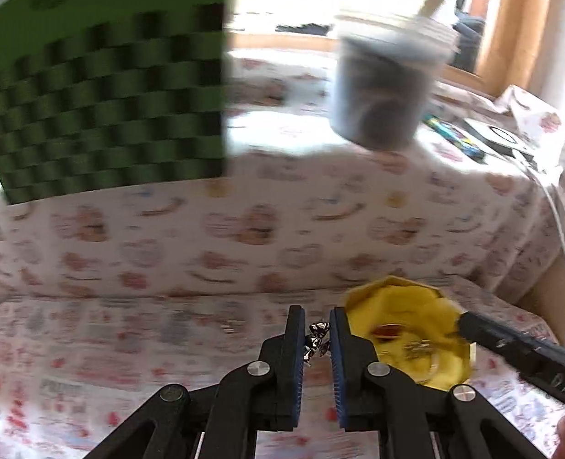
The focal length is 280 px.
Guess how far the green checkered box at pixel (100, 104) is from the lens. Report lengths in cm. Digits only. 10.8
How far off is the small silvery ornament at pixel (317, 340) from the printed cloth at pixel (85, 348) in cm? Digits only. 22.2
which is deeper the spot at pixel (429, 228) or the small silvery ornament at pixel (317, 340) spot at pixel (429, 228)
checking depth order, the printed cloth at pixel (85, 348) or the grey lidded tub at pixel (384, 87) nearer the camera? grey lidded tub
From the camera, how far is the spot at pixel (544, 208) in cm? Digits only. 22.9
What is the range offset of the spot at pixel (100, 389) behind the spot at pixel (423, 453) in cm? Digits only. 13.4
